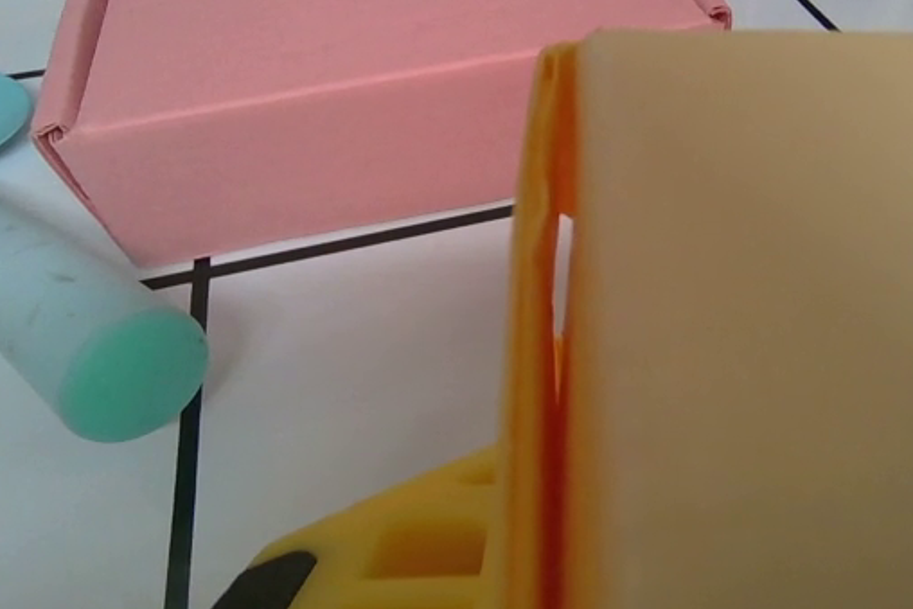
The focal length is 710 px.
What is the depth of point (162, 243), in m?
0.17
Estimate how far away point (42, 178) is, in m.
0.19
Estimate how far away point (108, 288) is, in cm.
12.7
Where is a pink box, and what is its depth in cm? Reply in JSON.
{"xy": [286, 67], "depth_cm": 15.6}
